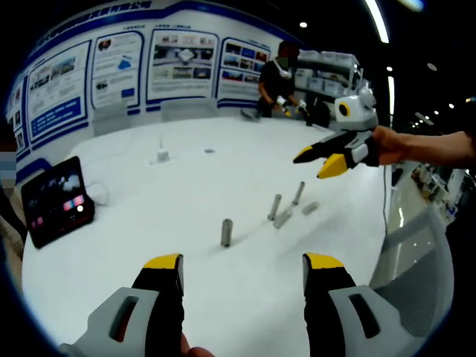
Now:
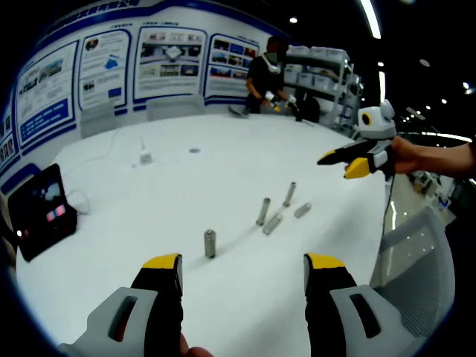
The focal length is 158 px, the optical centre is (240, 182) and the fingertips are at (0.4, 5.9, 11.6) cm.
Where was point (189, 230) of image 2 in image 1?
[205, 222]
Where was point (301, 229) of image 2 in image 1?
[309, 226]
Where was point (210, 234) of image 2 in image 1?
[228, 222]
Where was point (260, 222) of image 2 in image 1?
[271, 216]
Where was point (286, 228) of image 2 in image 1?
[294, 224]
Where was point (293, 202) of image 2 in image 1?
[301, 201]
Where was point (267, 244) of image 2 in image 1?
[277, 238]
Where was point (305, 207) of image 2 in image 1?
[312, 205]
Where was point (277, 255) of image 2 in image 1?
[286, 248]
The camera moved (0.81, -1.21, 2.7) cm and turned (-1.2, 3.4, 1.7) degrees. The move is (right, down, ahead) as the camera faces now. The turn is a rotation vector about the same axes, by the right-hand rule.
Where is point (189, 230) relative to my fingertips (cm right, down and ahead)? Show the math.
In image 1: (205, 222)
Lens distortion: too large to triangulate
Depth by eye: about 24.9 cm
Right of the camera: about -8.7 cm
Down from the camera: about 8.2 cm
Offset = (right, down, depth) - fingertips = (-8.7, 8.2, 24.9) - (0.4, 5.9, 11.6) = (-9.1, 2.3, 13.3) cm
Between the fingers? no
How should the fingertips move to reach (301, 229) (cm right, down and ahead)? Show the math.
In image 1: (309, 226)
Lens distortion: small
Without the rotation = (309, 226) rotated by (1.2, -3.4, -1.7) degrees = (299, 220)
Shift in y = 220 - 229 = -9 px, too small to triangulate
Depth by eye: about 28.1 cm
Right of the camera: about 11.8 cm
Down from the camera: about 9.1 cm
Offset = (right, down, depth) - fingertips = (11.8, 9.1, 28.1) - (0.4, 5.9, 11.6) = (11.4, 3.2, 16.5) cm
Between the fingers? no
